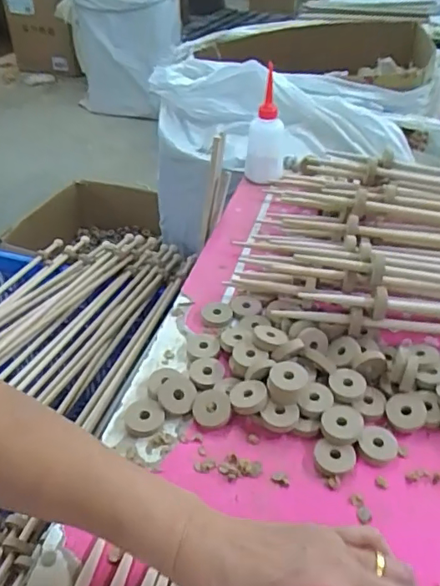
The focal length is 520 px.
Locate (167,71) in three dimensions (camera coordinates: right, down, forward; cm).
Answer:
(-10.2, -42.9, 100.8)

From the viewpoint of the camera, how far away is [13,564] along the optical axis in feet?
1.94

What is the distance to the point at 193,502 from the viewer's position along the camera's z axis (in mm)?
330

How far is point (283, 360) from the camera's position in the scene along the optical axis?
49.2cm

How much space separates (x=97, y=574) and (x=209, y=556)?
0.391 ft

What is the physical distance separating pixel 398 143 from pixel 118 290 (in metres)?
0.58

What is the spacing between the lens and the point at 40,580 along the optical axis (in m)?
0.37

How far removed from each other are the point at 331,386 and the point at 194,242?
0.67 meters

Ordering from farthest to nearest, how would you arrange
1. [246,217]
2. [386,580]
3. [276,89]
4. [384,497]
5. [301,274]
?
[276,89]
[246,217]
[301,274]
[384,497]
[386,580]

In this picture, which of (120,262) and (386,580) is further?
(120,262)

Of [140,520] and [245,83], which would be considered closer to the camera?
[140,520]

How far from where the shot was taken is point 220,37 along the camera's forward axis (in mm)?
1190

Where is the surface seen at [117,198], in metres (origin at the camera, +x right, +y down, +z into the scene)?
(-0.298, -0.275, 1.514)

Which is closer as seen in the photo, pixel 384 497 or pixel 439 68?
pixel 384 497

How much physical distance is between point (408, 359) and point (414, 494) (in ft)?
0.40

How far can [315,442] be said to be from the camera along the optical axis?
46.1cm

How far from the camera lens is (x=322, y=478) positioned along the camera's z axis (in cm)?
43.3

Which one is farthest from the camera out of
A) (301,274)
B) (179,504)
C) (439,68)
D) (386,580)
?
(439,68)

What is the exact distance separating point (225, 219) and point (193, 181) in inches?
8.49

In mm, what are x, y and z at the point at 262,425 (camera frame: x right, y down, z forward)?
(39, 121, 472)

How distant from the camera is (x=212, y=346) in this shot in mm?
537

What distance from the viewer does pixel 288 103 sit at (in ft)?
2.91

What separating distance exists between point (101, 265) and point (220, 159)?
42.2 centimetres
